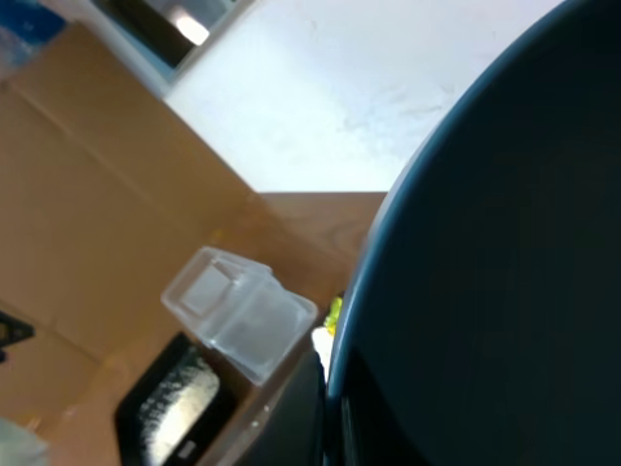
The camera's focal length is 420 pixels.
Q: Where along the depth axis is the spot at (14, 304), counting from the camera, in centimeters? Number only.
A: 98.4
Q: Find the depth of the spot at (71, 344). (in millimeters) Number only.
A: 1045
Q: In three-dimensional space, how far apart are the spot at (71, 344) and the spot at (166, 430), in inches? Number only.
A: 20.7
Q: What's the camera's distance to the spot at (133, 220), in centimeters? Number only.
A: 110.0
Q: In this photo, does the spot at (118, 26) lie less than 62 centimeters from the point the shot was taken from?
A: nope
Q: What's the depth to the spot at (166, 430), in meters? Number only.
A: 0.664
